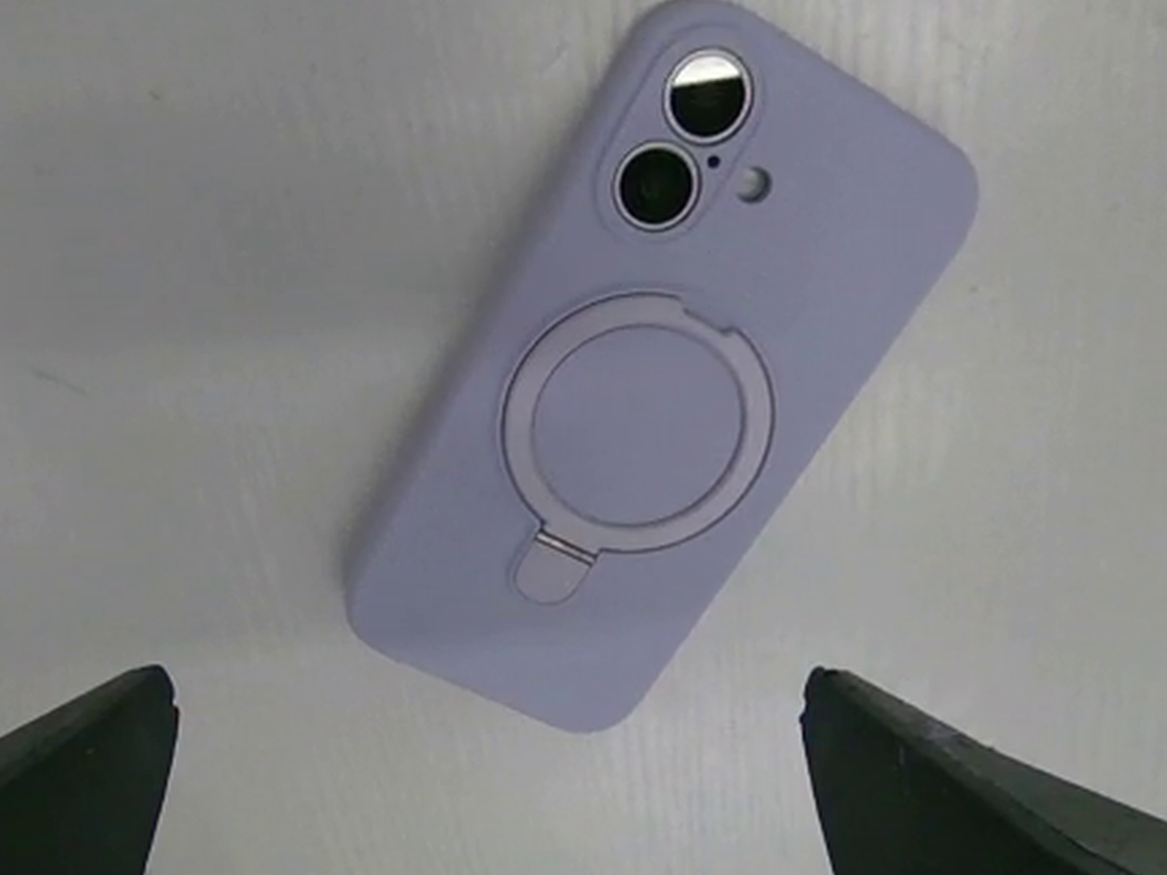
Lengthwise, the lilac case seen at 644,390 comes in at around 5.9 inches.
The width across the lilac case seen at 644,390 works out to 3.0 inches.
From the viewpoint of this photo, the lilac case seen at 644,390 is 8.8 inches away.
